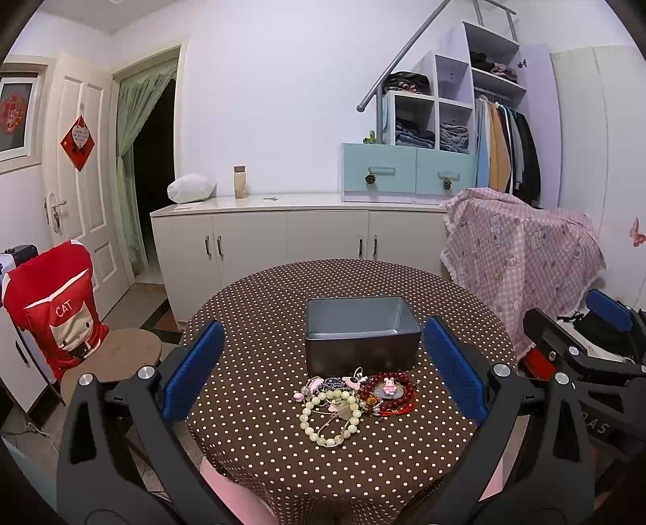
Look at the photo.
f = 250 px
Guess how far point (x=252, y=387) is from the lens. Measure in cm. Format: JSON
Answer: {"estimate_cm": 26.7}
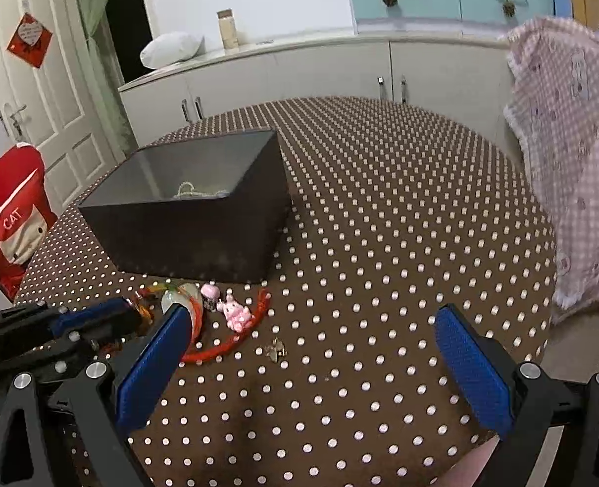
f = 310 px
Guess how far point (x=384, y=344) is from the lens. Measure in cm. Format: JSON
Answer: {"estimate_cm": 14.9}
